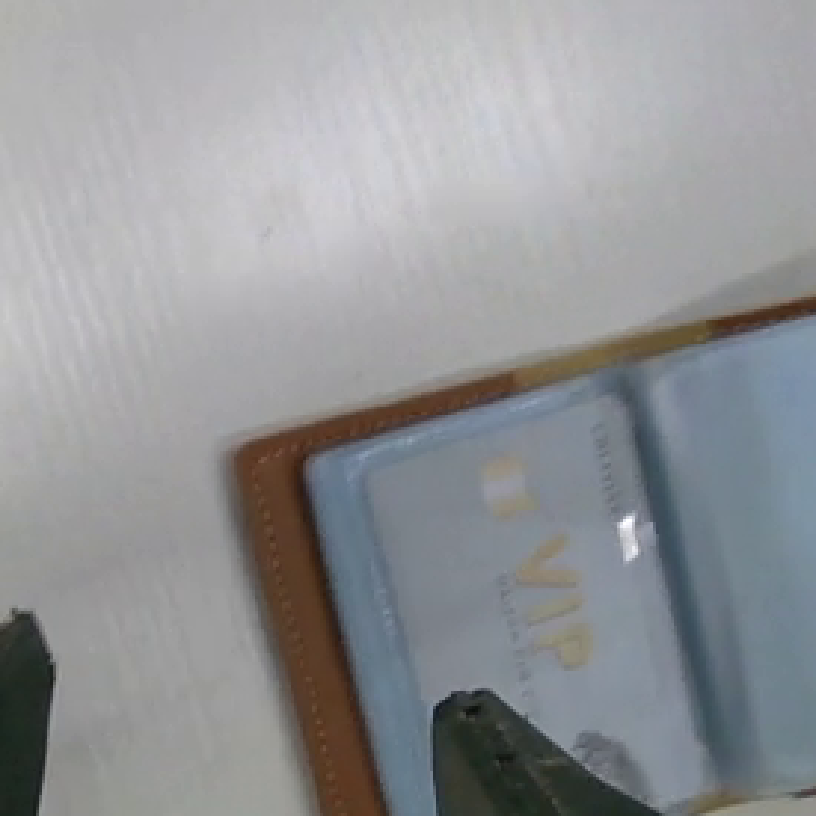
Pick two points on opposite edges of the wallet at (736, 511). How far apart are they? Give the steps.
Physical size ≈ 10.1 cm
Edges: (687, 326), (812, 793)
Size in pixels = sqrt((812 - 687)^2 + (793 - 326)^2) = 483 px
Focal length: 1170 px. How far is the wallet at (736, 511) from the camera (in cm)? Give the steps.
Depth = focal length * physical size / size in pixels = 1170 * 10.1 / 483 = 24.5 cm
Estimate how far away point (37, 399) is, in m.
0.21
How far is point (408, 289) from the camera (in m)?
0.22
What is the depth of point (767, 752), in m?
0.24
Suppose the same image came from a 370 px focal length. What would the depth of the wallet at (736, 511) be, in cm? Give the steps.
Depth = focal length * physical size / size in pixels = 370 * 10.1 / 483 = 7.7 cm
